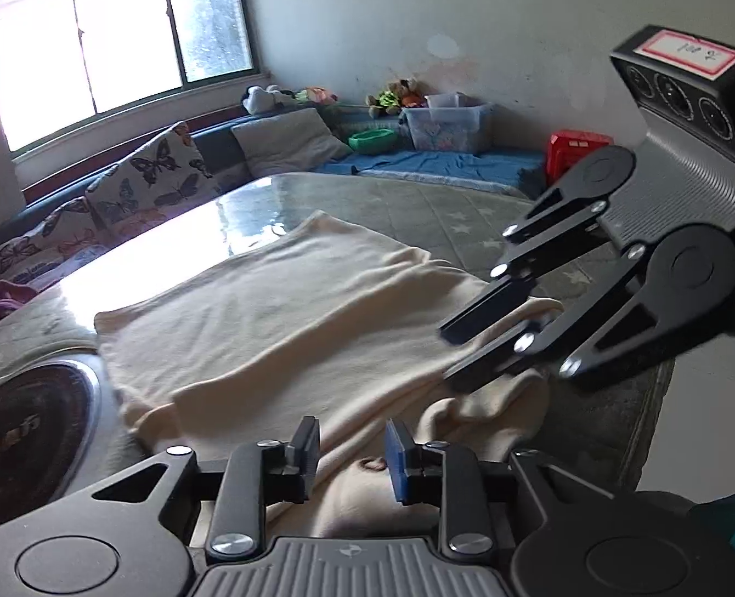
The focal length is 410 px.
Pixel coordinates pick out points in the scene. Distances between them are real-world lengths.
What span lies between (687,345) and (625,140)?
7.003ft

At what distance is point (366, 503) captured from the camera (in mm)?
143

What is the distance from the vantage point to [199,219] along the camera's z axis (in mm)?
609

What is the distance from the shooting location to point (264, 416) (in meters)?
0.211

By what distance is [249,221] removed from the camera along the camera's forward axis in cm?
54.6

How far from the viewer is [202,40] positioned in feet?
8.350

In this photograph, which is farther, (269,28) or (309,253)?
(269,28)

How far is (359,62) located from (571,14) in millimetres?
1426

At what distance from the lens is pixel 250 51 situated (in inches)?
112.72

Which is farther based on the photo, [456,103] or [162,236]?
[456,103]

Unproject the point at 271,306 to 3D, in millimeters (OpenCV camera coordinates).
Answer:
(-78, 6, 328)

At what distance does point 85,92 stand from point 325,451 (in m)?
2.989

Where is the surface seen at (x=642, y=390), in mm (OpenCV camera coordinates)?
(171, 53, 208)

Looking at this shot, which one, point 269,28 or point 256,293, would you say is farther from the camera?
point 269,28

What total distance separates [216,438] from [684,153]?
0.268 meters

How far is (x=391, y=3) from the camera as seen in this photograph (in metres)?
2.037

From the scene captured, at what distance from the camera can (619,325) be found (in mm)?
128
